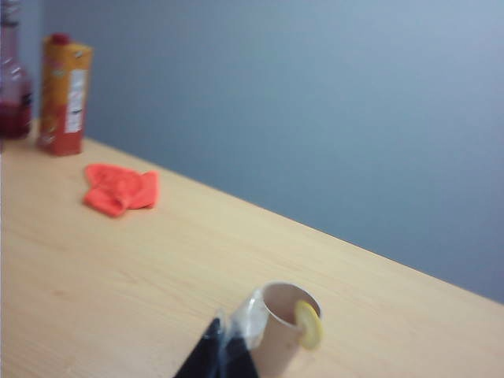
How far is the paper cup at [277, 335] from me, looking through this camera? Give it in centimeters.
40.0 cm

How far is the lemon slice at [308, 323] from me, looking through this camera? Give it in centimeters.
38.8 cm

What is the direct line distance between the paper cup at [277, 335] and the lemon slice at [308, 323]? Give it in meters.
0.039 m

